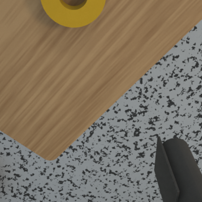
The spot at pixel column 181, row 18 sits 41 cm from the camera.
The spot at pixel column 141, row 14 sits 40 cm from the camera.
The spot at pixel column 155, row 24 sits 41 cm from the camera.
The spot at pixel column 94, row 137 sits 48 cm from the camera.
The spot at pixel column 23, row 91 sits 44 cm from the camera.
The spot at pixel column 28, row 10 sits 39 cm from the camera.
